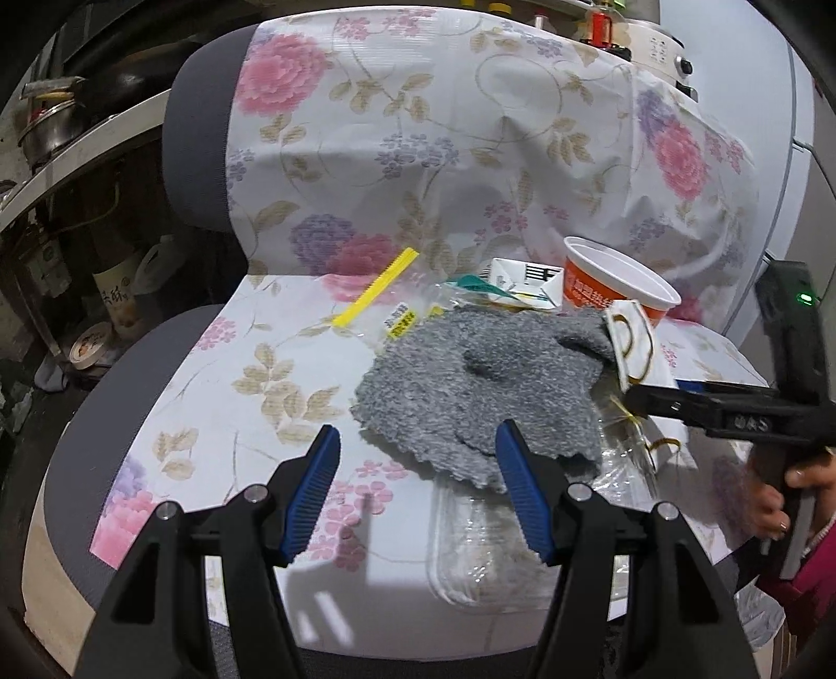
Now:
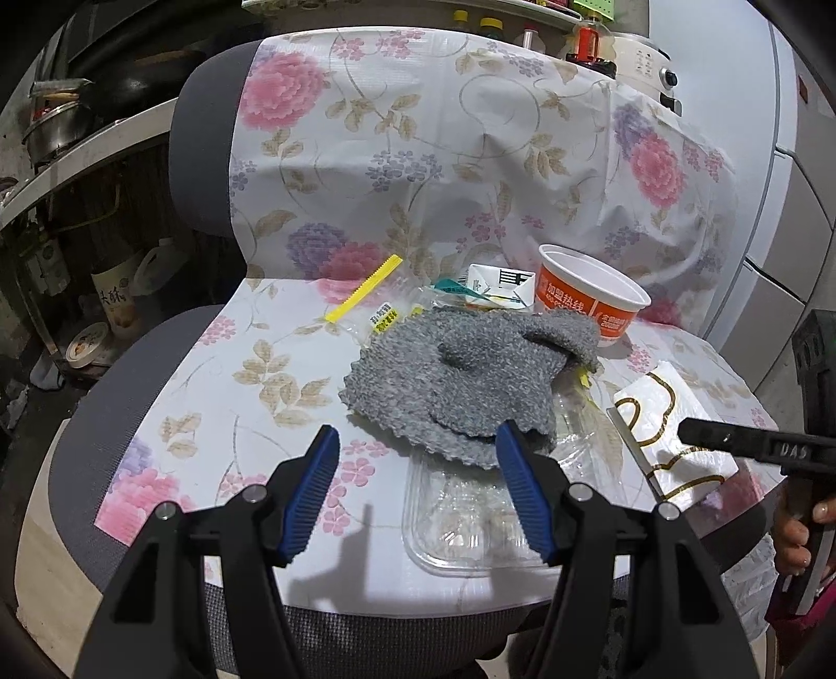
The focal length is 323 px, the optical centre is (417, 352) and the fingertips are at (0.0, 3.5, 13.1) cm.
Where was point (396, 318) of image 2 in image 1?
[414, 320]
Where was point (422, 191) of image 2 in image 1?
[438, 178]
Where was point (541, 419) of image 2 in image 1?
[586, 441]
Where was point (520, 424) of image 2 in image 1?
[562, 447]
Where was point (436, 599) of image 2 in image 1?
[463, 639]
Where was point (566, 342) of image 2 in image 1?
[603, 348]
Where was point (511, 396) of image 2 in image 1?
[549, 412]
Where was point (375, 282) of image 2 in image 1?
[388, 279]
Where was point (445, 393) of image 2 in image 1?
[472, 407]
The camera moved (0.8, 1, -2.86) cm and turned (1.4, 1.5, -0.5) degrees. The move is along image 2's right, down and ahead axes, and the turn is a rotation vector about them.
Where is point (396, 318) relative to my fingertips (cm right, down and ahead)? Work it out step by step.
In image 1: (414, 320)
Lens distortion: too large to triangulate
Depth ≈ 24.9 cm
Right of the camera = (x - centre x) × depth / focal length = (396 - 417) × 24.9 / 323 = -1.6 cm
Down from the camera = (y - centre y) × depth / focal length = (318 - 352) × 24.9 / 323 = -2.6 cm
From the fingertips = (right, down, depth) - fingertips = (-1.6, -2.6, 24.9) - (0.0, 3.5, 13.1) = (-1.6, -6.1, 11.8) cm
Between the fingers? no
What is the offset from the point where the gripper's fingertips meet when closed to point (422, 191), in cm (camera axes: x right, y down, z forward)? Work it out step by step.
In image 1: (438, 178)
Lens distortion: too large to triangulate
Depth ≈ 30.7 cm
Right of the camera ≈ 0.6 cm
Down from the camera ≈ -16.8 cm
From the fingertips = (right, down, depth) - fingertips = (0.6, -16.8, 30.7) - (0.0, 3.5, 13.1) = (0.6, -20.3, 17.6) cm
Between the fingers? no
